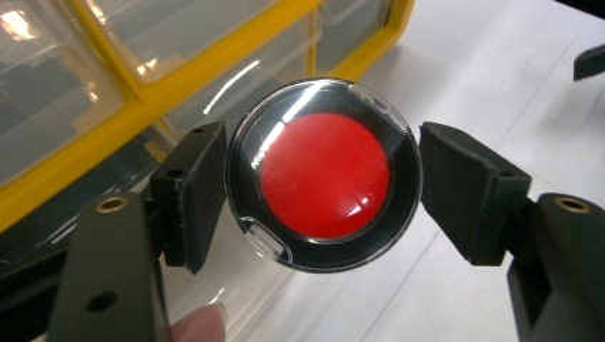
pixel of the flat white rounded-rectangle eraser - Not in the image.
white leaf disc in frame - False.
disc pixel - (x=324, y=174)
